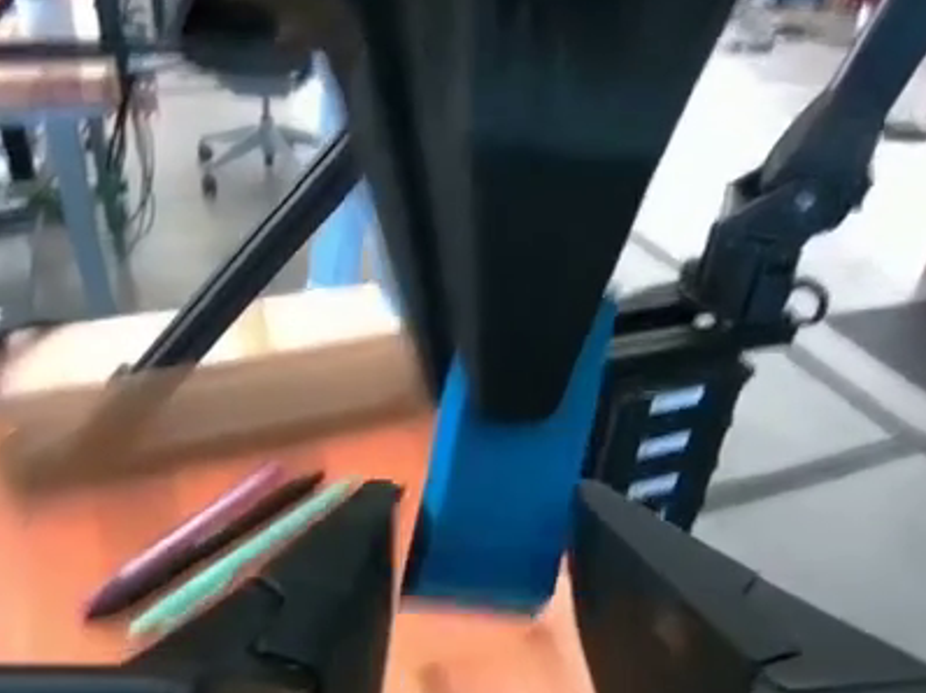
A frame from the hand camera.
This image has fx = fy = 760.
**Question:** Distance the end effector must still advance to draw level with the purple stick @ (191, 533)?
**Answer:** 247 millimetres

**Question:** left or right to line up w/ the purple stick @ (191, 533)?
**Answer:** left

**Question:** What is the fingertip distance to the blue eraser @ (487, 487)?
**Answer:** 14 millimetres

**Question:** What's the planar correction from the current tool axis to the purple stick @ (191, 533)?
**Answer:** left 132 millimetres; down 150 millimetres

